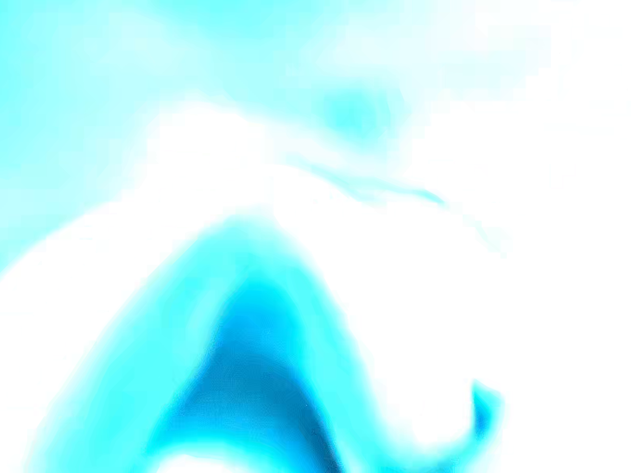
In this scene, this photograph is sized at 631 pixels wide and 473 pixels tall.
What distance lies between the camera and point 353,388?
5.22 inches

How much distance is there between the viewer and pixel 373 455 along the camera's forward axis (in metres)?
0.06

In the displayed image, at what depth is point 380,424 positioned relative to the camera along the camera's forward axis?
0.424 feet

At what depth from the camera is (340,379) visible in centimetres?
8.5

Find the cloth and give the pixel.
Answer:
(252, 369)
